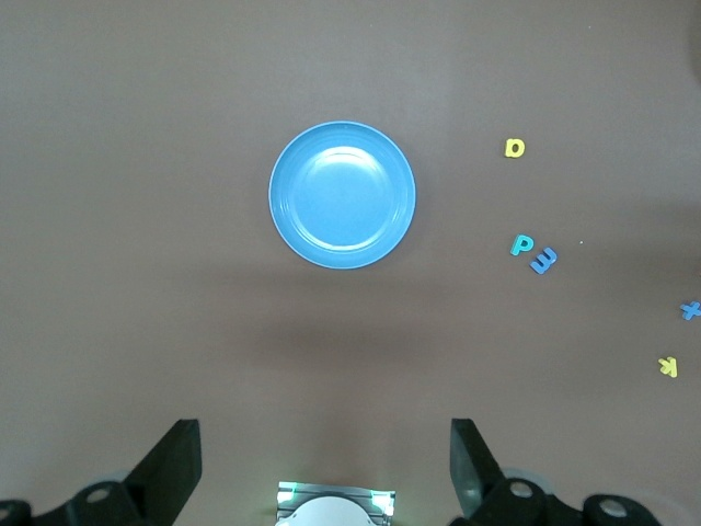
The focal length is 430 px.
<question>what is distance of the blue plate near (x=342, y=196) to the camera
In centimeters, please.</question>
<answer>58.6cm.</answer>
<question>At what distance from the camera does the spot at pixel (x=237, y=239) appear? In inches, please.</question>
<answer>23.8in.</answer>
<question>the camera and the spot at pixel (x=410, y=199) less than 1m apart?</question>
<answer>Yes.</answer>
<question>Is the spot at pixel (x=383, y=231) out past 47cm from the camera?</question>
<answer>Yes.</answer>
